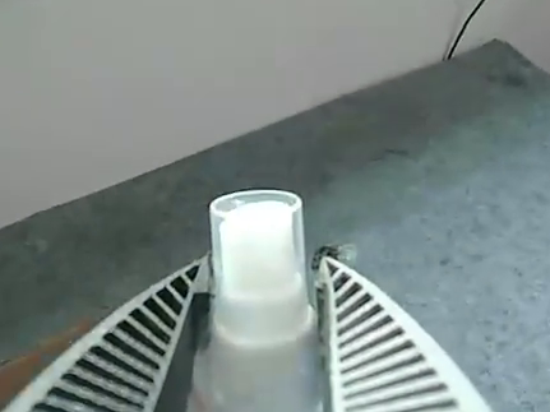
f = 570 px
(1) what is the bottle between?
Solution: the two white ribbed gripper fingers
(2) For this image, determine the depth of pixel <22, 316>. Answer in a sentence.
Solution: It's about 427mm away.
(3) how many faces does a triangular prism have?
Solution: five
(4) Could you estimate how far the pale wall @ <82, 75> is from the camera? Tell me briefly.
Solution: 440mm from the camera.
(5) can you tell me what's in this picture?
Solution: a gripper with two white ribbed fingers is around a clear and white bottle with a cap, above a mottled grey surface that meets a pale wall.
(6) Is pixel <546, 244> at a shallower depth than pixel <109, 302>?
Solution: nope
